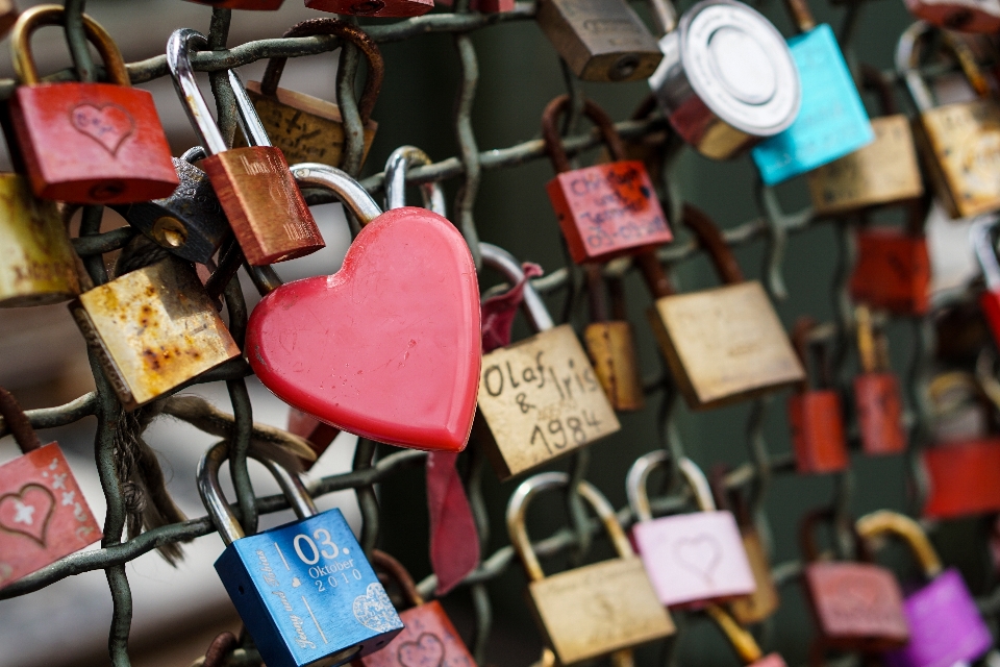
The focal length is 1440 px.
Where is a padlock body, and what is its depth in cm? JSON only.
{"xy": [153, 330], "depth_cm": 36.2}
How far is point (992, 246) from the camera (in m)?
0.605
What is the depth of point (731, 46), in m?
0.492
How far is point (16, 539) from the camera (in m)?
0.364
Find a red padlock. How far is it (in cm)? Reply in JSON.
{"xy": [88, 127], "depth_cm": 34.6}
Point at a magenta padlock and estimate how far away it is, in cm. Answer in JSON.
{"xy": [688, 541], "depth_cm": 50.4}
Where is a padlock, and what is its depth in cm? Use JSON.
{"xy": [377, 327], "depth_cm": 37.2}
